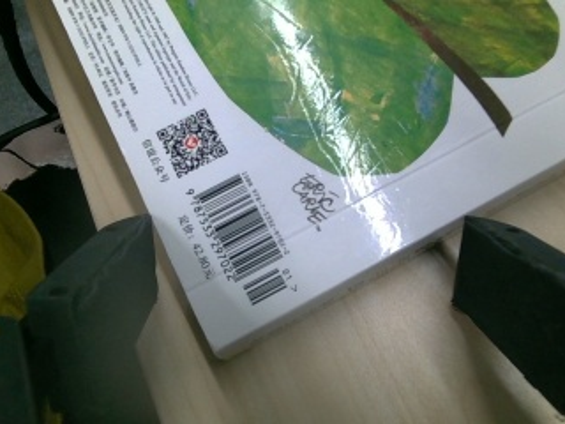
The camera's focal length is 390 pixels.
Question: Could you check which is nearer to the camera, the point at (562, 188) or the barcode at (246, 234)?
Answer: barcode at (246, 234)

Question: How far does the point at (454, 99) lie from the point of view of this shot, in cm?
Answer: 9.2

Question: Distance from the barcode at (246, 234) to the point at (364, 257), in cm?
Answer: 2.7

